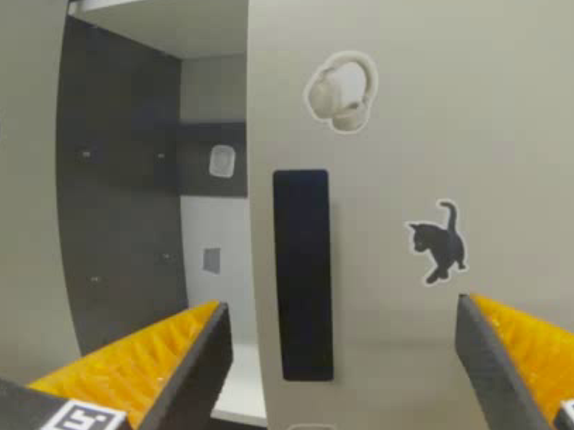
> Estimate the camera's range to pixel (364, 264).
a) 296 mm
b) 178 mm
a
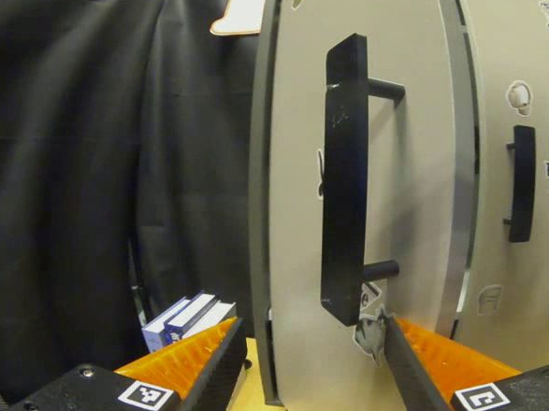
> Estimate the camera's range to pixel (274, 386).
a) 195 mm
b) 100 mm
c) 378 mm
c
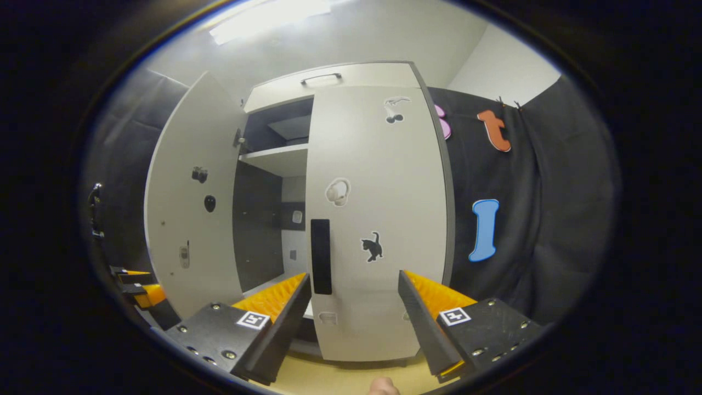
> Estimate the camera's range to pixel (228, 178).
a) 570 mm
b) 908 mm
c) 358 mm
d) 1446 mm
c
